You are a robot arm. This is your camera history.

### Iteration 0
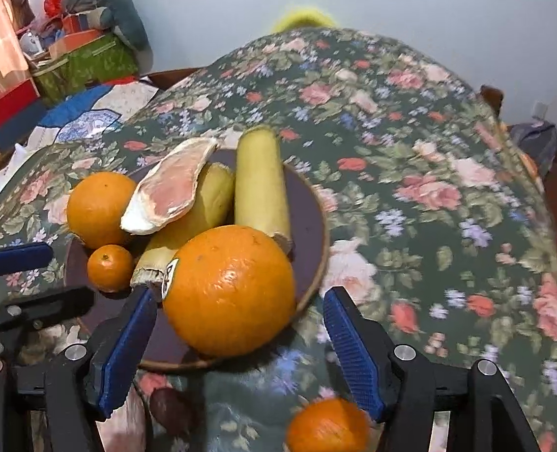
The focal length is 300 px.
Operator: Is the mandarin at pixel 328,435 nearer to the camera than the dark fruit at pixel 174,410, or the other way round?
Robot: The mandarin, by the look of it.
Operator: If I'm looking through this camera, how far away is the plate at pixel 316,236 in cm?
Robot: Approximately 19.4 cm.

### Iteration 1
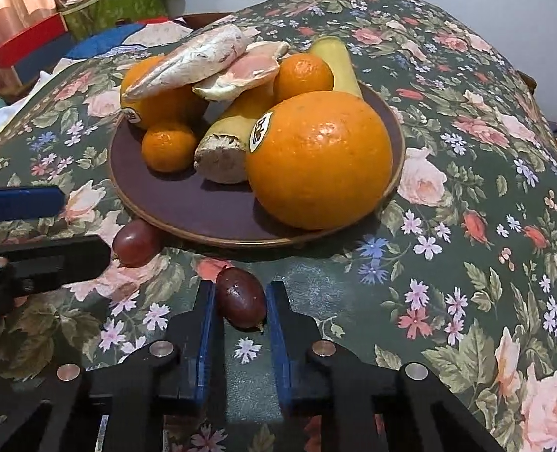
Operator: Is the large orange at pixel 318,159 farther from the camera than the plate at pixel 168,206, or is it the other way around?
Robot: The plate is the farther one.
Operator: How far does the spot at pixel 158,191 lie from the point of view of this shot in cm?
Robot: I'd estimate 16.4 cm.
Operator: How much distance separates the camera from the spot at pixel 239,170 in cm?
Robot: Approximately 15.9 cm.
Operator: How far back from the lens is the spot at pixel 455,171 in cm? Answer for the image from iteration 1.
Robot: Around 17.6 cm.
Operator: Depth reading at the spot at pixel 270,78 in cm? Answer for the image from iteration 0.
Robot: It's about 42.5 cm away.
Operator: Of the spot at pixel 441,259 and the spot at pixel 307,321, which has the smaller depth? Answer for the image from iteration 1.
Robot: The spot at pixel 307,321 is in front.
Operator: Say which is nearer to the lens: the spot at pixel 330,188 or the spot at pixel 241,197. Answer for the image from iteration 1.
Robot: Going with the spot at pixel 330,188.
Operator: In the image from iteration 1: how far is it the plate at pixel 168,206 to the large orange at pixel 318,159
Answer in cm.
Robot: Best guess: 8.7 cm.
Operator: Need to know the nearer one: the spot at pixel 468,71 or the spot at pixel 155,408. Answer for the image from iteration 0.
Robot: The spot at pixel 155,408 is closer to the camera.
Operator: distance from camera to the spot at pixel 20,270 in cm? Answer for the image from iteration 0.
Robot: It's about 14.7 cm away.
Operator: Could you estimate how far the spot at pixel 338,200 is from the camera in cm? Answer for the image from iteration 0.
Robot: It's 23.3 cm away.
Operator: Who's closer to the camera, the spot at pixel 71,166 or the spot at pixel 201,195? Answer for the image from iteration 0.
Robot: The spot at pixel 201,195 sits closer.
